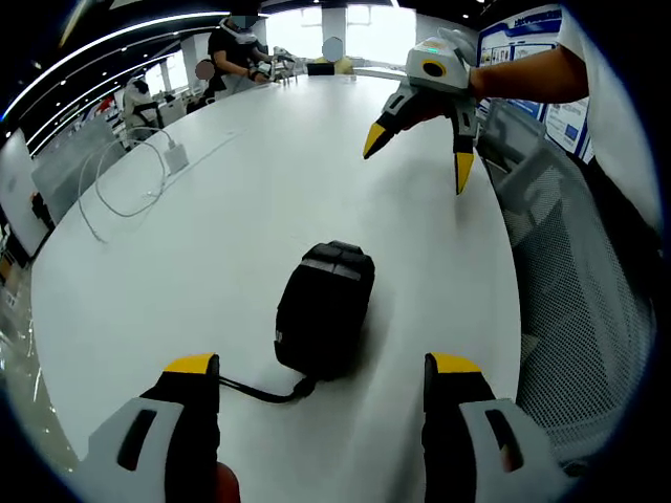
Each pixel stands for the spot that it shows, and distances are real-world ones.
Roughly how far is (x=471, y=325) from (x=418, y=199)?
18.8cm

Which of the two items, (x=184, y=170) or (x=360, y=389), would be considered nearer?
(x=360, y=389)

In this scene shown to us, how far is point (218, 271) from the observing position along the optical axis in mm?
219

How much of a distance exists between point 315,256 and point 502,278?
0.784ft

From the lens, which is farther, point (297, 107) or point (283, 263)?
point (297, 107)

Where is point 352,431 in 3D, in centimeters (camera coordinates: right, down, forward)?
(1.7, 13.2, 12.7)

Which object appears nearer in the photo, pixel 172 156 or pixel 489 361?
pixel 489 361

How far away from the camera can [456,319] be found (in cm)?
18.6

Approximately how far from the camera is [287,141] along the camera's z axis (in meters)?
0.419

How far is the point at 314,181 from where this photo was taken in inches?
12.48

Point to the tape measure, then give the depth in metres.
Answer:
(326, 306), 0.105 metres

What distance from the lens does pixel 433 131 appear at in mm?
496

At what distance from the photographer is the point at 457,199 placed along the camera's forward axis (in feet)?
0.973

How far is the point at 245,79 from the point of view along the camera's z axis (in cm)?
101.3

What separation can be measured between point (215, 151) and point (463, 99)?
1.596 ft

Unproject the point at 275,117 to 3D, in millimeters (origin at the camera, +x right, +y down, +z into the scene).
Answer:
(-160, -404, 548)

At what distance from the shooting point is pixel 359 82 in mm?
1098

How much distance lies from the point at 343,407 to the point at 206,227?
26.1 centimetres
